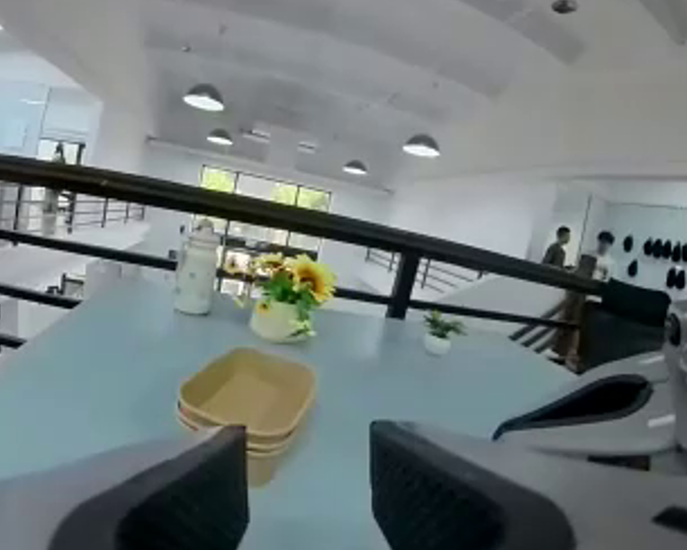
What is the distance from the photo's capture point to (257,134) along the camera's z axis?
5.835 m

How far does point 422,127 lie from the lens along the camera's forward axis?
18.393 feet

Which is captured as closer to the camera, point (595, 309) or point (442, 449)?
point (442, 449)

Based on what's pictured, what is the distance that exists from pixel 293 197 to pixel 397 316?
5444 mm

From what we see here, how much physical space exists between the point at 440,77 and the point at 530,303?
128.38 inches

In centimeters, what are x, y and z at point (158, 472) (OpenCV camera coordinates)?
(-3.9, 4.3, 6.2)

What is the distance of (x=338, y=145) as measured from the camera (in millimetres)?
6140

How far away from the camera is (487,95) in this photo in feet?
15.001

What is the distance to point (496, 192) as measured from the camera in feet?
17.065

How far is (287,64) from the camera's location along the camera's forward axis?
438.5 cm

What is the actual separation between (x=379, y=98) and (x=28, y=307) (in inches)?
216.92

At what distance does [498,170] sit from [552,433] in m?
5.522

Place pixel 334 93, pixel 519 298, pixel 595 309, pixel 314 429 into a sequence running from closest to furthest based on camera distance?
1. pixel 314 429
2. pixel 595 309
3. pixel 519 298
4. pixel 334 93

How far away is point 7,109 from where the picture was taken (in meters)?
3.181

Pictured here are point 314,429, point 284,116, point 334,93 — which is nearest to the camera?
point 314,429

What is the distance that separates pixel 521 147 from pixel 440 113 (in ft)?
4.649

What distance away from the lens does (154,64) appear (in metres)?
4.302

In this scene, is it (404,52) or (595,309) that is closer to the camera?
(595,309)

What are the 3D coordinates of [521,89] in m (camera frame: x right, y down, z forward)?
(2.620, -2.648, 4.318)

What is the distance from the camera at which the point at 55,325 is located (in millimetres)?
422

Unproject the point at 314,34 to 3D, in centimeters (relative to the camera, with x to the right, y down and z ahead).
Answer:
(-32.2, -306.9, 378.5)

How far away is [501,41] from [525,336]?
11.299 ft

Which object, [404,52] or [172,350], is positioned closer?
[172,350]
